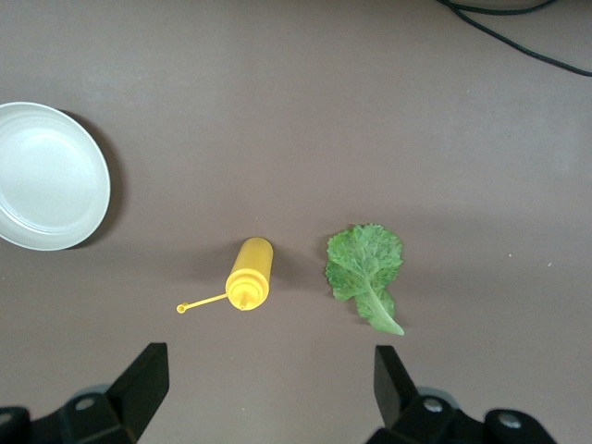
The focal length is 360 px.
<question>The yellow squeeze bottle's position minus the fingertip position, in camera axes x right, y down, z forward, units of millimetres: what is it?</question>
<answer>[-42, 2, 213]</answer>
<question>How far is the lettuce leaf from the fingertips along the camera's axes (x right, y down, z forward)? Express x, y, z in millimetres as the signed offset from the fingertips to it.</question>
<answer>[105, -3, 345]</answer>
